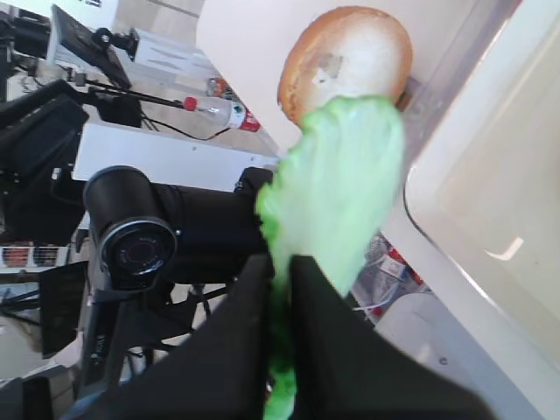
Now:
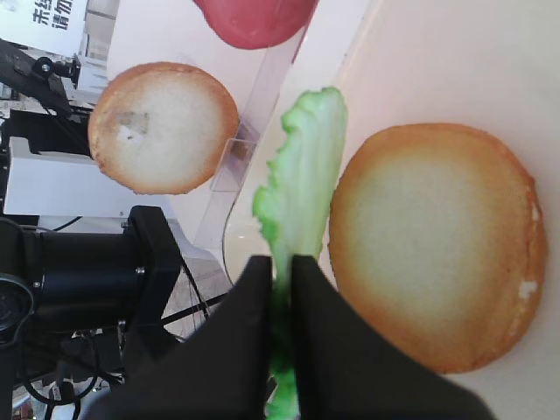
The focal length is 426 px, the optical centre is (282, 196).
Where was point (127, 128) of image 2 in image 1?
[322, 71]
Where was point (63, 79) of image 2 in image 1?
[119, 51]
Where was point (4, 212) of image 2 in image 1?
[74, 177]
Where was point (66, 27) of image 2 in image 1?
[99, 5]
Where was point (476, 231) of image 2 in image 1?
out of view
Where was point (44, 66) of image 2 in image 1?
[103, 36]
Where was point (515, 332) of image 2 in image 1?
out of view
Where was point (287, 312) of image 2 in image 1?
on the gripper
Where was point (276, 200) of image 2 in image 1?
moved
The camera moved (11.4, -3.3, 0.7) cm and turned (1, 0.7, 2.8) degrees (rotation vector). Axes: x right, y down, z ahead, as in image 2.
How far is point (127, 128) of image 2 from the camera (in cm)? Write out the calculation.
Same point in image 1: (322, 71)
Lens distortion: small
Corrected for the turn = (322, 71) rotated by (-1, -0.7, -2.8) degrees = (311, 77)
Shift in x = 311 - 127 = 184 px
Pixels from centre = 311 - 282 = 29 px
Depth = (focal length * move right - pixels from centre * move ahead) / shift = (426 * 11.4 - 29 * 0.7) / 184 = (4856.4 - 20.3) / 184 = 4836.1 / 184 = 26.3 cm
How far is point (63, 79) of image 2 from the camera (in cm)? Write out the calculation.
Same point in image 1: (119, 51)
Lens distortion: small
Corrected for the turn = (119, 51) rotated by (-1, -0.7, -2.8) degrees = (107, 67)
Shift in x = 107 - 63 = 44 px
Pixels from centre = 107 - 282 = -175 px
Depth = (focal length * move right - pixels from centre * move ahead) / shift = (426 * 11.4 - (-175) * 0.7) / 44 = (4856.4 - (-122.5)) / 44 = 4978.9 / 44 = 113.2 cm
